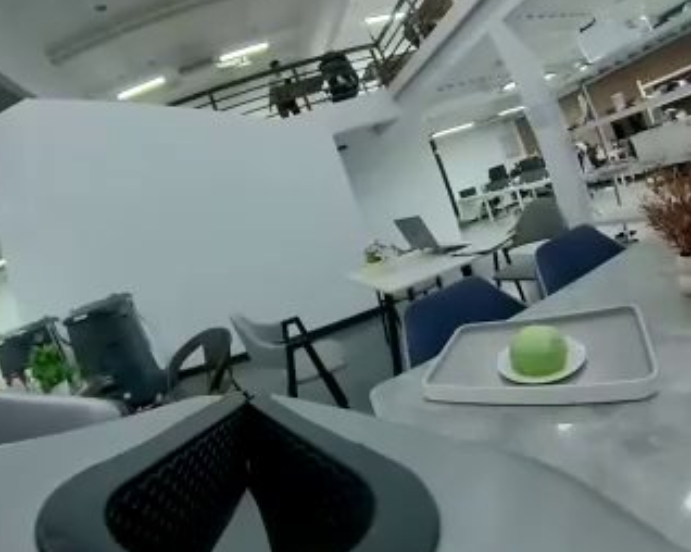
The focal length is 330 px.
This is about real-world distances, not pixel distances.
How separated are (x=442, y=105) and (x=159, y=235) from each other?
488.1cm

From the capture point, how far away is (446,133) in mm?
6057

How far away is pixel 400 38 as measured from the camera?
4328 millimetres

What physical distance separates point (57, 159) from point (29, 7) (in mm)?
3390

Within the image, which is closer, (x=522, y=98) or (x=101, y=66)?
(x=522, y=98)

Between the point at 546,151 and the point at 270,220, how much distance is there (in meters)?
2.688

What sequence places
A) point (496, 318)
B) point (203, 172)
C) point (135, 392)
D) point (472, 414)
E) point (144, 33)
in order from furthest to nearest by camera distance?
point (144, 33) → point (203, 172) → point (135, 392) → point (496, 318) → point (472, 414)

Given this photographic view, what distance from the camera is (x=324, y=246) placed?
3.271 m

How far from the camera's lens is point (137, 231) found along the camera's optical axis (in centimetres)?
267.0

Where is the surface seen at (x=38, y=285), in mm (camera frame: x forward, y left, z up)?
(2381, 3020, -196)

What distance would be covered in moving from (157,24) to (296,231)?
4.896 m

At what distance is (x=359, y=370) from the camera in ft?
8.163

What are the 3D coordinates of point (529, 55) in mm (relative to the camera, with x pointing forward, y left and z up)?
(2659, -1841, 1947)

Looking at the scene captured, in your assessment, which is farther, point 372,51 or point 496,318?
point 372,51

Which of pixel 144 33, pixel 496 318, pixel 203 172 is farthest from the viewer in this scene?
pixel 144 33

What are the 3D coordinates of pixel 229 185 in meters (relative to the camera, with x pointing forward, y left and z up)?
(2.927, 1.090, 0.864)

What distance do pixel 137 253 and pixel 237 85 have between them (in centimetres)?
326.7

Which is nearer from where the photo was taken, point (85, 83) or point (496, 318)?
point (496, 318)

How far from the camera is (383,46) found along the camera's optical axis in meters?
4.766

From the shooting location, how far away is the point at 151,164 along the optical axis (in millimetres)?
2662

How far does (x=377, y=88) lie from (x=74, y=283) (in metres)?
4.968

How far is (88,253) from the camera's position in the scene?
2.526 m

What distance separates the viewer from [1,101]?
3059 millimetres
